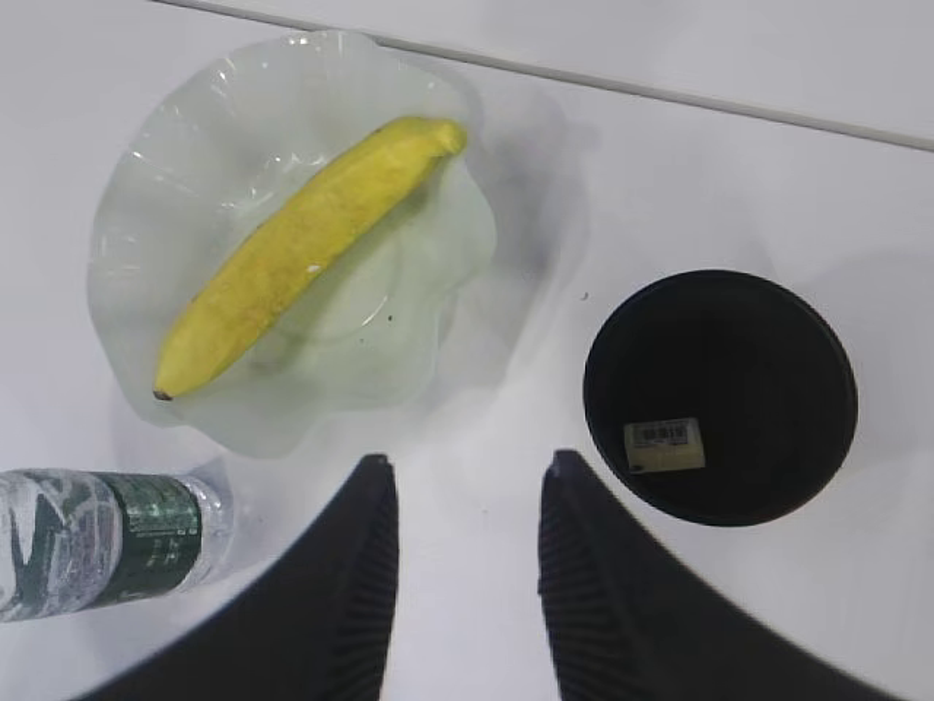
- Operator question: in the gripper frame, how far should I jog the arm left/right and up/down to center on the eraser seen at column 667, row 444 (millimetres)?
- Right: 90 mm; down: 102 mm.
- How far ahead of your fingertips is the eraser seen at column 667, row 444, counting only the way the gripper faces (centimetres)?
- 15.7 cm.
